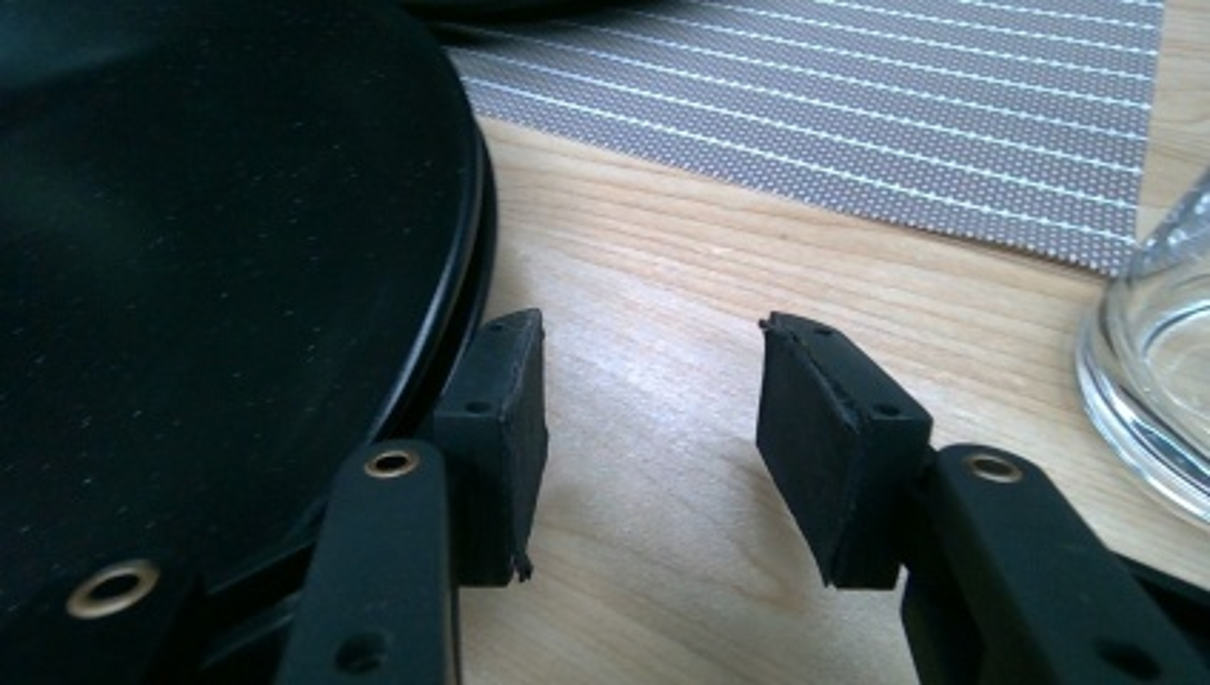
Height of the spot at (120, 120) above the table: 2 cm
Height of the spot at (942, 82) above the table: 0 cm
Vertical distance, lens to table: 11 cm
